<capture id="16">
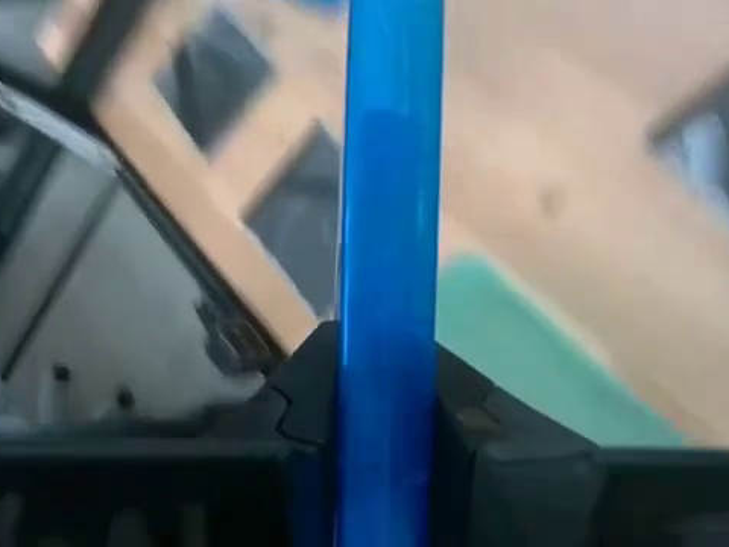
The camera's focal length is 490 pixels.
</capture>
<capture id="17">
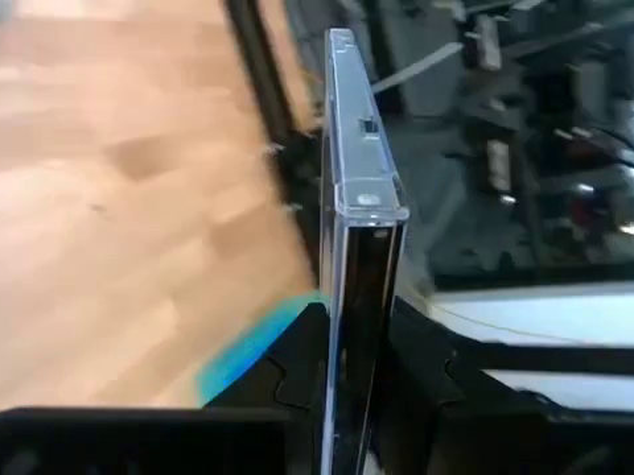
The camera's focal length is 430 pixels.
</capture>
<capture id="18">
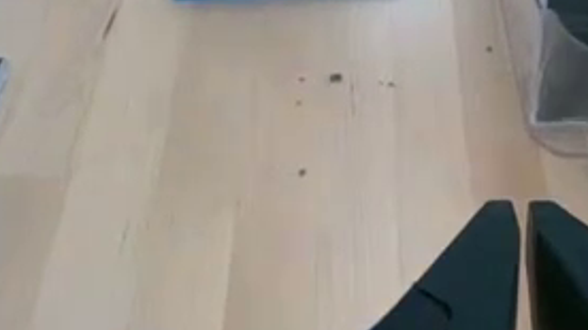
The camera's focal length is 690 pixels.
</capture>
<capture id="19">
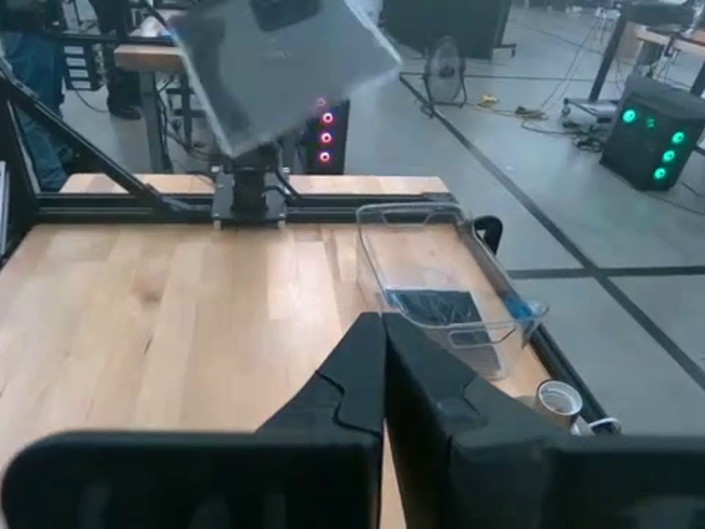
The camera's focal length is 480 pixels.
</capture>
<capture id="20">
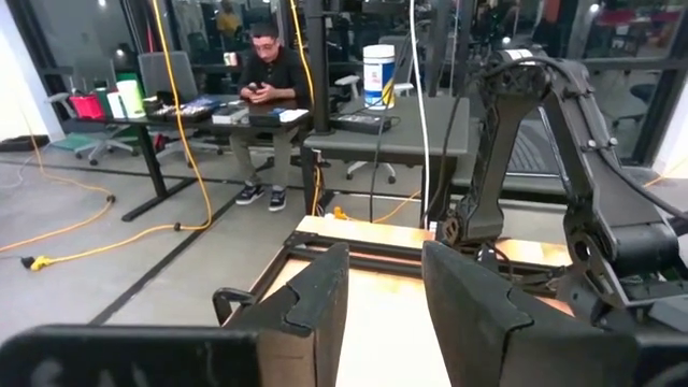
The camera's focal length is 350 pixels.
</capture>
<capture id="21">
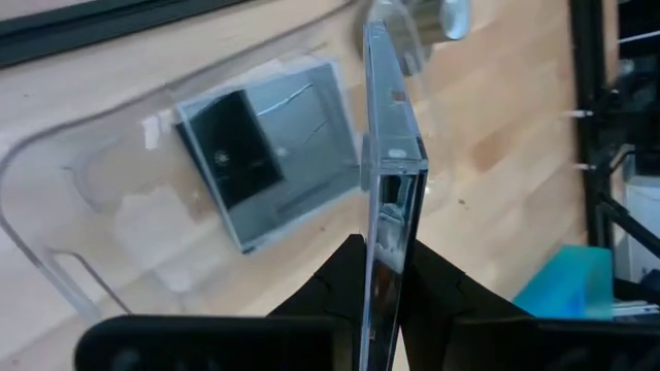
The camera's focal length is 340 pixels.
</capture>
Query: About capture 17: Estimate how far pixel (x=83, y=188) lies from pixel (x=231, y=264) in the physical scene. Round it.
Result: 24 centimeters
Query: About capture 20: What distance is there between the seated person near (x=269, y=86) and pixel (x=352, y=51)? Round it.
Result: 128 centimeters
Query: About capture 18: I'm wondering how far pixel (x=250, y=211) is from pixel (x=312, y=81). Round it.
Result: 11 centimeters
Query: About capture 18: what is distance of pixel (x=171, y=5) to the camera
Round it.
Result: 51 centimeters
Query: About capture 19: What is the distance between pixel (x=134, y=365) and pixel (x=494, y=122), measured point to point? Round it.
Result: 423 centimeters
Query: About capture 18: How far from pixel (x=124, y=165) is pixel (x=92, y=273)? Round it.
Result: 7 centimeters
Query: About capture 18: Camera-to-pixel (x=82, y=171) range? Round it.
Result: 43 centimeters
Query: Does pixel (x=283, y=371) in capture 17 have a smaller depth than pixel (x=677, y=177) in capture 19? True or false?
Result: true
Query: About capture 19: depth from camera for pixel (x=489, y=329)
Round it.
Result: 62 centimeters
